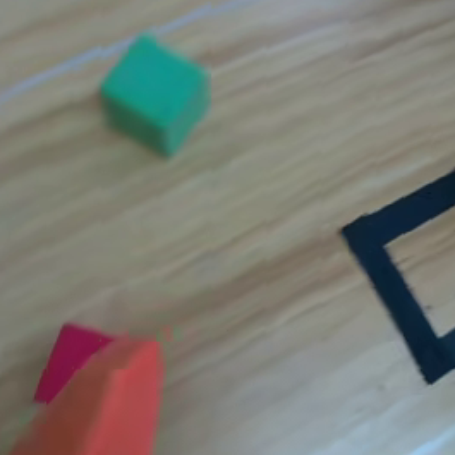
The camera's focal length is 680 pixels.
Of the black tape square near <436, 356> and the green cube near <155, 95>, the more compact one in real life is the green cube.
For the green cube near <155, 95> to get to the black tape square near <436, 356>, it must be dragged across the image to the right.
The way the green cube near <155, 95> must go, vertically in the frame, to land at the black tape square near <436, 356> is down.
